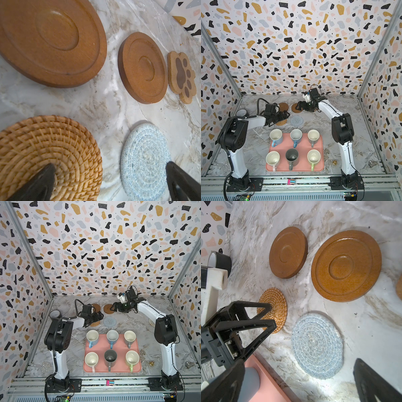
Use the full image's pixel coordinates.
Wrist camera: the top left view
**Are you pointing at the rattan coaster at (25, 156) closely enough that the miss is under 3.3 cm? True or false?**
False.

